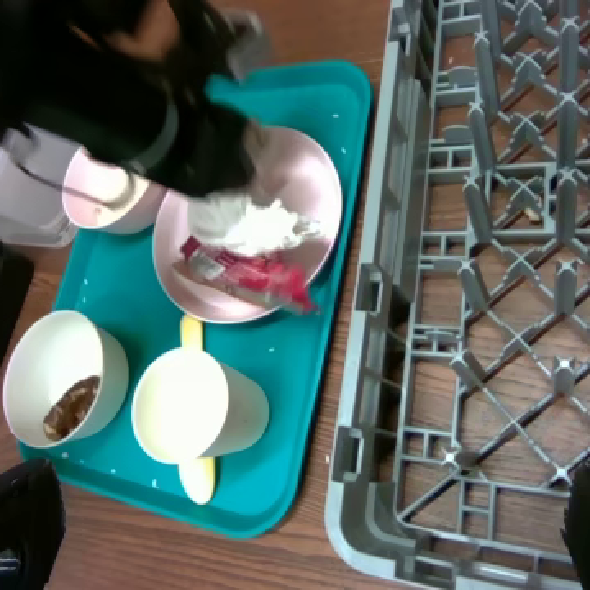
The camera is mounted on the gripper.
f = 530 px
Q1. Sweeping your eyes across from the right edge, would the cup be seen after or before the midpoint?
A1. after

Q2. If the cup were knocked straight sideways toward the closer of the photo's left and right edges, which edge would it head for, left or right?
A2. left

